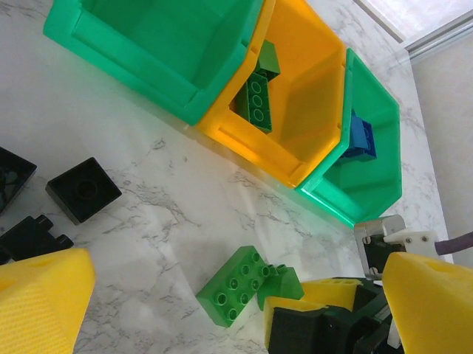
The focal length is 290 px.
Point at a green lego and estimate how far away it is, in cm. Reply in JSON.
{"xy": [230, 289], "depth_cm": 23.2}
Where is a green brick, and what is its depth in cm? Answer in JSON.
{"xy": [252, 99], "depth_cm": 29.5}
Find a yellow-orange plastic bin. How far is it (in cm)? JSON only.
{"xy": [306, 95], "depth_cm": 34.8}
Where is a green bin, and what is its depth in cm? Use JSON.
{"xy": [355, 189], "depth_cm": 37.0}
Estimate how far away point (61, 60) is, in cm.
21.5
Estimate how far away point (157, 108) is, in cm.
25.6
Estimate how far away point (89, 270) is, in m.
0.094
